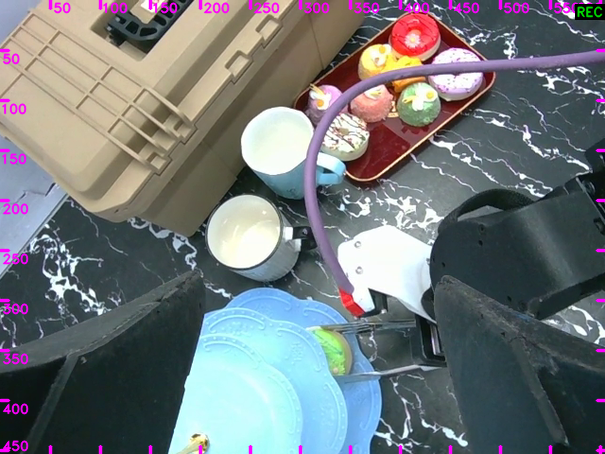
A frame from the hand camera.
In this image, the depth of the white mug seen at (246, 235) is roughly 0.45 m.
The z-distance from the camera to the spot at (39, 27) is 0.43 m.
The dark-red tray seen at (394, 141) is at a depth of 0.53 m.
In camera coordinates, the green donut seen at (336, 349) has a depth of 0.45 m.
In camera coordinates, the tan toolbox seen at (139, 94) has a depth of 0.37 m.
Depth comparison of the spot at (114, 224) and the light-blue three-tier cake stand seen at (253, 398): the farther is the spot at (114, 224).
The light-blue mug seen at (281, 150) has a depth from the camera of 0.45 m.
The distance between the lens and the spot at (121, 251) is 0.59 m.
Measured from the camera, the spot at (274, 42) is 0.43 m away.
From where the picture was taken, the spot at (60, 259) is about 0.61 m away.
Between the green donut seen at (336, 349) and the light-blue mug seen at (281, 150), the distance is 0.23 m.
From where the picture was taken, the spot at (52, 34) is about 0.42 m away.
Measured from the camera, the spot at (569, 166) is 0.48 m away.
